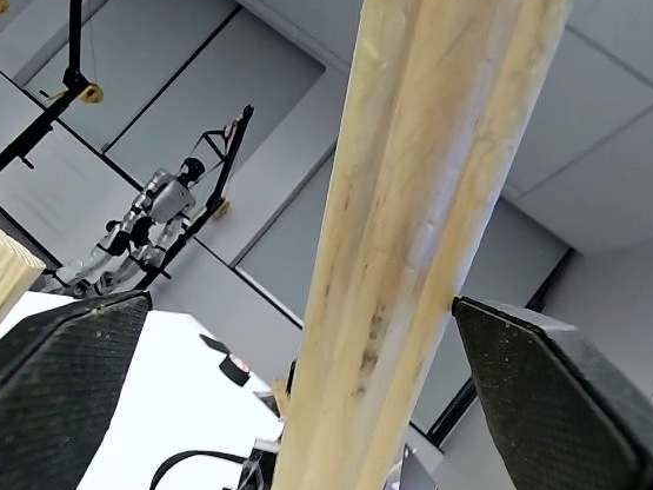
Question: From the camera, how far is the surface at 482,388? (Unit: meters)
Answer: 0.083 metres

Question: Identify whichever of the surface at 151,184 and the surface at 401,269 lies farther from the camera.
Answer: The surface at 151,184

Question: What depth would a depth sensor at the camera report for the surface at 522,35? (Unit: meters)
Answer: 0.081 metres

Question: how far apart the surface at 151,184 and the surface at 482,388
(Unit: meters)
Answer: 1.970 metres

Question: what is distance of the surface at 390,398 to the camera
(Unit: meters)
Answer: 0.102 metres

